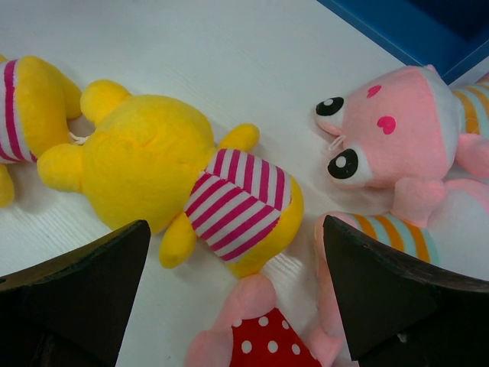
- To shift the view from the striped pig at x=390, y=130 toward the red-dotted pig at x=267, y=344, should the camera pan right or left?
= left
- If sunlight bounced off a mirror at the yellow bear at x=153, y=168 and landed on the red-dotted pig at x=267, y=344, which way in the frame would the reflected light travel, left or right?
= right
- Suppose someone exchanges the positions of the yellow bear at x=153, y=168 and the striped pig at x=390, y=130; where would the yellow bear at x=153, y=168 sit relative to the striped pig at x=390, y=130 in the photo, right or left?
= right
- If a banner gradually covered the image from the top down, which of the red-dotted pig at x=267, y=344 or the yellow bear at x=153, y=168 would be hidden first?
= the yellow bear
